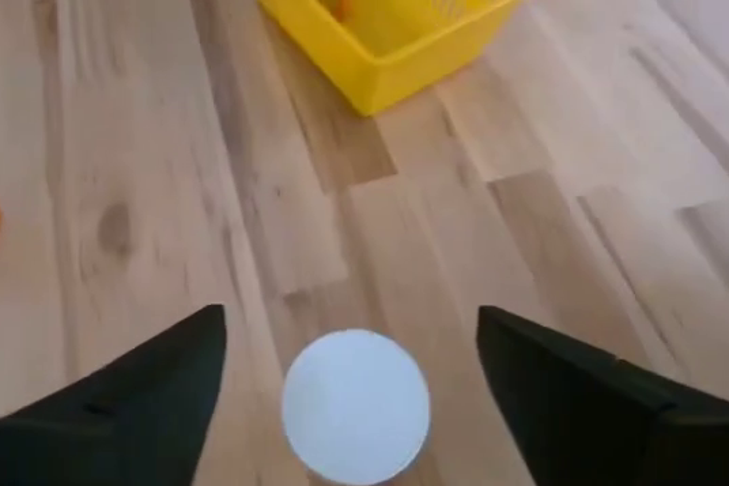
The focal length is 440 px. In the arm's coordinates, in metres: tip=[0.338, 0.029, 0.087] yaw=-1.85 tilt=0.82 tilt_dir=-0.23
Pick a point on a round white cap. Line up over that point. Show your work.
Round white cap: at (357, 406)
Where the gripper would land: (357, 351)
Error right in the image: about -0.001 m
Error up in the image: about -0.016 m
Image right, in the arm's axes = (cos(yaw), sin(yaw)) = (cos(-1.85), sin(-1.85)) = (-0.276, -0.961)
Image up, in the arm's axes = (-sin(yaw), cos(yaw)) = (0.961, -0.276)
Move = error right * image right + error up * image up = -0.001 * (-0.276, -0.961) + (-0.016) * (0.961, -0.276) = (-0.015, 0.005) m
Target = tip + move = (0.338, 0.029) + (-0.015, 0.005) = (0.323, 0.034) m
Length of the move = sqrt((-0.015)^2 + 0.005^2) = 0.016 m
Lined up to begin with (within 0.02 m)? 0.016 < 0.02, so yes
